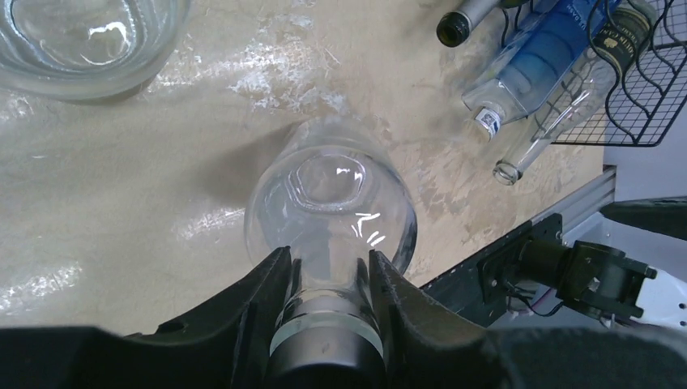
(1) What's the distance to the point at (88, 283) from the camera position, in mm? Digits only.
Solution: 245
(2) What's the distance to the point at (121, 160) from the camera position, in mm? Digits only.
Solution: 242
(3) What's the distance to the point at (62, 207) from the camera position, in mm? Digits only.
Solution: 229
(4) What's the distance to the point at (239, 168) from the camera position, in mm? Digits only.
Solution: 287
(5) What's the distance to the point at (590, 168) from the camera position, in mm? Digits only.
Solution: 616
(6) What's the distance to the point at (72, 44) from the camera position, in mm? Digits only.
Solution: 217
